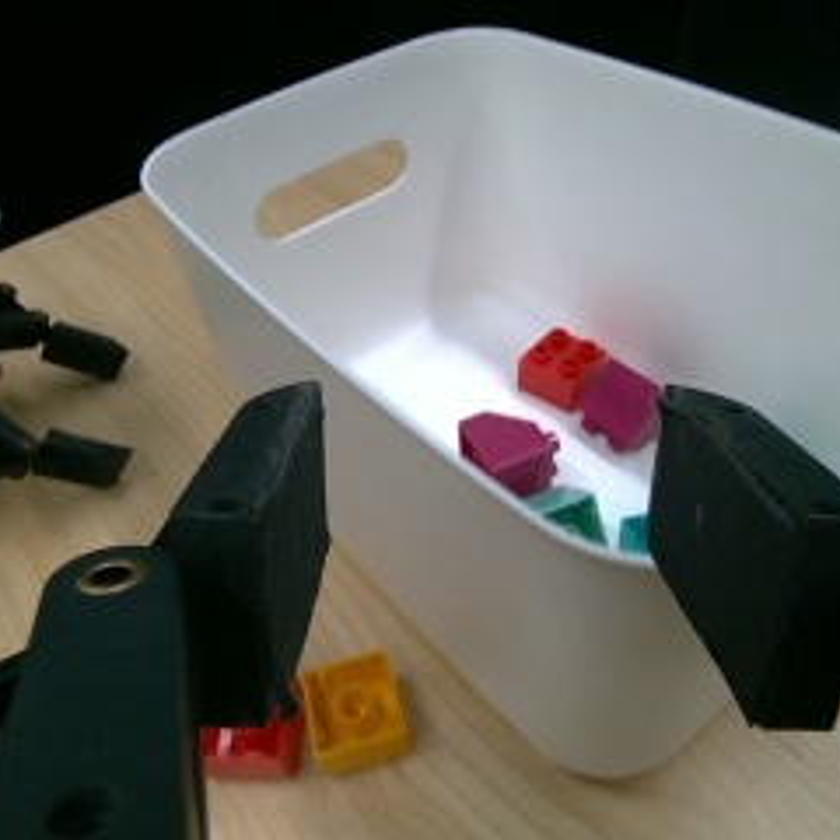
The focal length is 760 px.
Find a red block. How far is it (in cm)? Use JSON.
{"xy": [561, 358], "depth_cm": 36.3}
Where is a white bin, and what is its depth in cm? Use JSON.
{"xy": [803, 274], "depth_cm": 27.9}
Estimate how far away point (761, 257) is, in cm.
29.0
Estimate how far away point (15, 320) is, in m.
0.383
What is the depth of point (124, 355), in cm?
41.6
